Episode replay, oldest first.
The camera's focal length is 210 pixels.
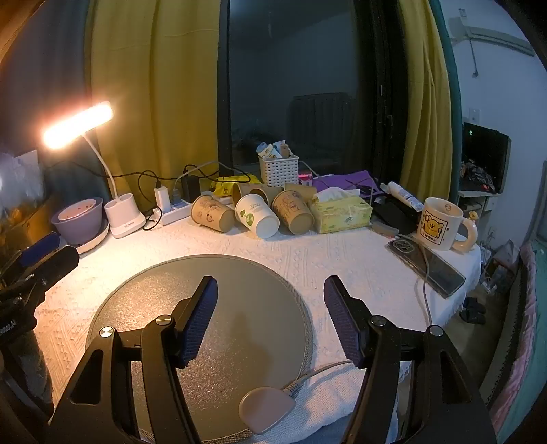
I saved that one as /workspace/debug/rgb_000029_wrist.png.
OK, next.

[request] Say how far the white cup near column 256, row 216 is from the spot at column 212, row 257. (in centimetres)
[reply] Roughly 11.2 centimetres in a straight line.
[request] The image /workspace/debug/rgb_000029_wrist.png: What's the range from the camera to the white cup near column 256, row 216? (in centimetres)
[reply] The white cup near column 256, row 216 sits about 39.4 centimetres away.
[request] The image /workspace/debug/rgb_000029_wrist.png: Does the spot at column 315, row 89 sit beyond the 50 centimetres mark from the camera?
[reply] Yep
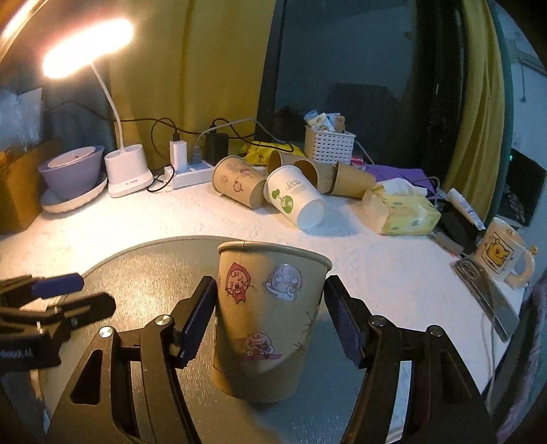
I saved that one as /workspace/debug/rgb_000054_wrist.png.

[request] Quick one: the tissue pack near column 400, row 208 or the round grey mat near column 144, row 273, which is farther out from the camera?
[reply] The tissue pack is further.
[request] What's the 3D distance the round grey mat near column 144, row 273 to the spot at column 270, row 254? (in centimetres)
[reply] They're about 17.3 centimetres apart.
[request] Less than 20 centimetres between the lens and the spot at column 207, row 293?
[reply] Yep
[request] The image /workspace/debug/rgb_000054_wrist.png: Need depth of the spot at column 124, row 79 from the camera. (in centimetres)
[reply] About 26.0 centimetres.
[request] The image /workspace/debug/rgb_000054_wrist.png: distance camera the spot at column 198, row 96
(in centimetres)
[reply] Somewhere near 35.5 centimetres.
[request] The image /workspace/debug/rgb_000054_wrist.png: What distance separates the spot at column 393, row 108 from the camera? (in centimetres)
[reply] The camera is 71.4 centimetres from the spot at column 393, row 108.
